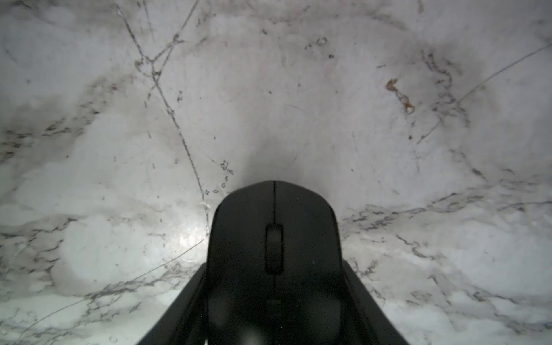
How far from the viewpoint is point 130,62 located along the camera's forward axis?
8.7 centimetres

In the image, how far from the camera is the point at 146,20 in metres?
0.084

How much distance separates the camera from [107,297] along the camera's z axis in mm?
118

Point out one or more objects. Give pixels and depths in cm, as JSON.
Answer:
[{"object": "white marble-patterned table", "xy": [388, 149], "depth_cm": 9.7}, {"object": "black oval plastic computer mouse", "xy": [275, 254], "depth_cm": 8.2}]

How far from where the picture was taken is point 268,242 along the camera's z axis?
0.083 meters

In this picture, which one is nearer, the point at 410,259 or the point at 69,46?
the point at 69,46

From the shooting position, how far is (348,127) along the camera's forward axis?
0.310 ft

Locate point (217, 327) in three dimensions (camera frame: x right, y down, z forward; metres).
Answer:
(-0.021, 0.059, 0.077)

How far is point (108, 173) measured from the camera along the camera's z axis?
100 mm

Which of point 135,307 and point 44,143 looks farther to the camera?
point 135,307

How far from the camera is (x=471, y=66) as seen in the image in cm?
8.9

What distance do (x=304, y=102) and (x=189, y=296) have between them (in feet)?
0.302

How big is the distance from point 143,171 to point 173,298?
76mm

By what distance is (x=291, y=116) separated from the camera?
9.3 cm

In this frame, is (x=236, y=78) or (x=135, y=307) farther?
(x=135, y=307)

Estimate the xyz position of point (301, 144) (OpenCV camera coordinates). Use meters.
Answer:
(0.016, -0.011, 0.096)

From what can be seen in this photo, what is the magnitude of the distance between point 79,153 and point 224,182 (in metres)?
0.074
